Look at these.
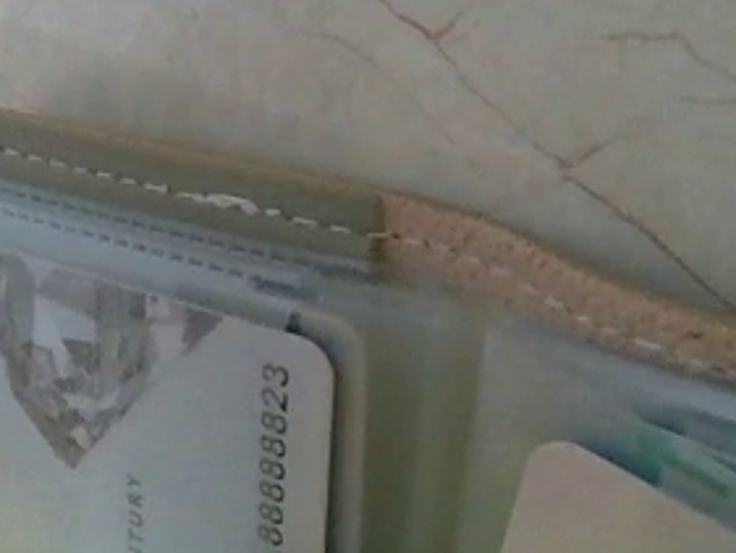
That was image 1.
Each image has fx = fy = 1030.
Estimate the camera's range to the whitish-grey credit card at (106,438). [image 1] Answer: 103 mm
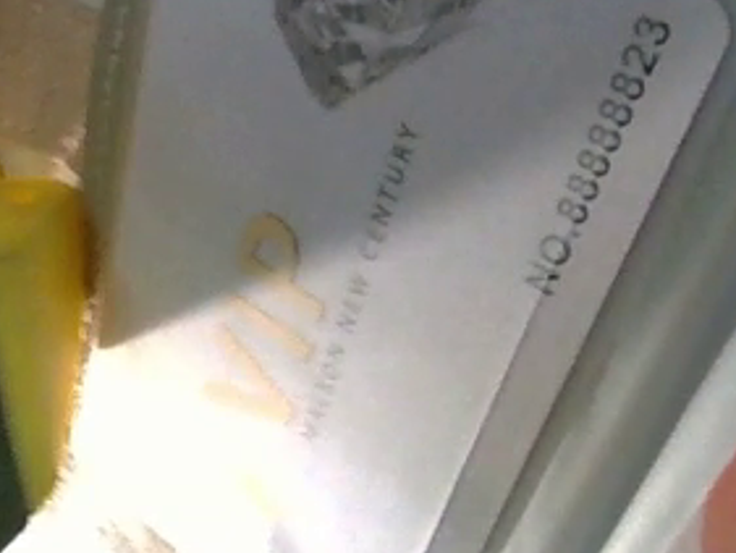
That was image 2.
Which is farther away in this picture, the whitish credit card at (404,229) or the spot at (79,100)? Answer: the spot at (79,100)
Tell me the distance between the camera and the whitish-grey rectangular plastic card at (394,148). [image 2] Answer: 102 mm
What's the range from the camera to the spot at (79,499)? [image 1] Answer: 107 mm
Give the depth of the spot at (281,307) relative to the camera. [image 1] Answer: 90 mm
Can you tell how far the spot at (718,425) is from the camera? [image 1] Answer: 74 mm
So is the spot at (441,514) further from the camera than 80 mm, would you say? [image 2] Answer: yes
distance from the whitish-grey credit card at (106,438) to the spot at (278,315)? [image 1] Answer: 26 mm
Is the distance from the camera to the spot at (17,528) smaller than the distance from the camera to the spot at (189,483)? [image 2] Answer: yes
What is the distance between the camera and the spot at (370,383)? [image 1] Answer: 88 mm
